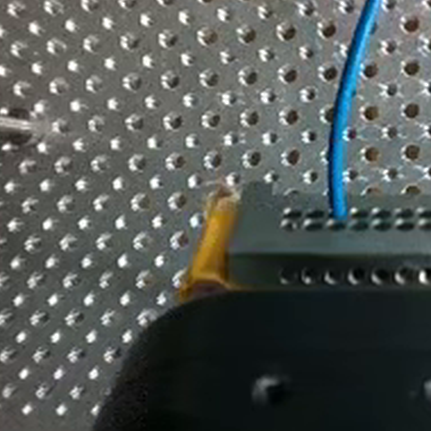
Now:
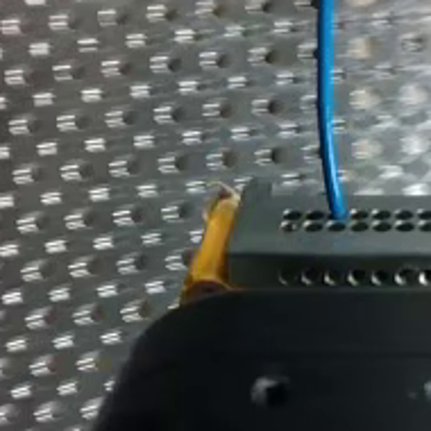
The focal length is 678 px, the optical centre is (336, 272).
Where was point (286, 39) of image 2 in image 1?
out of view
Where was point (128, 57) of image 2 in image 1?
out of view
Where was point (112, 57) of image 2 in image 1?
out of view
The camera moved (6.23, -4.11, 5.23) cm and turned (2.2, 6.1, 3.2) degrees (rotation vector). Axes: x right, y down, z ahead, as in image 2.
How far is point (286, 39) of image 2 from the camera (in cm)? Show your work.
In image 1: out of view, so can't triangulate
Depth ≈ 27.7 cm
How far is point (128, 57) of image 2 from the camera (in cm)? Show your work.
In image 1: out of view, so can't triangulate
Depth ≈ 27.9 cm
